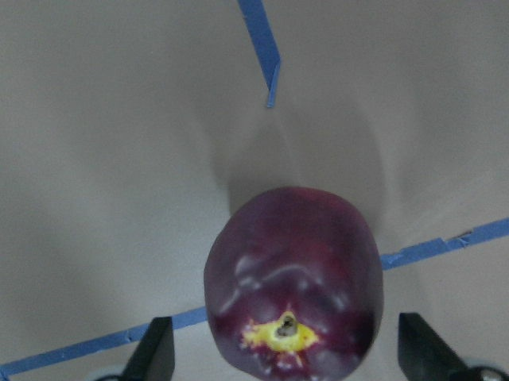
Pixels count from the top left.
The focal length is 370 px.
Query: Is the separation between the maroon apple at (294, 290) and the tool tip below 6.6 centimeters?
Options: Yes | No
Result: Yes
